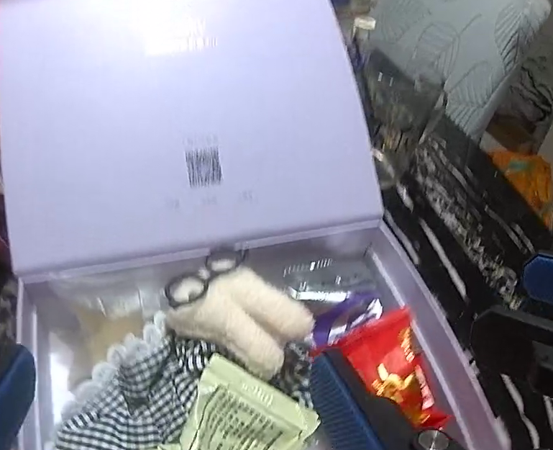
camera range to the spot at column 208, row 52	0.249 meters
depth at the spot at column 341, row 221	0.269 meters
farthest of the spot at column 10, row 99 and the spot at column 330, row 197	the spot at column 330, row 197
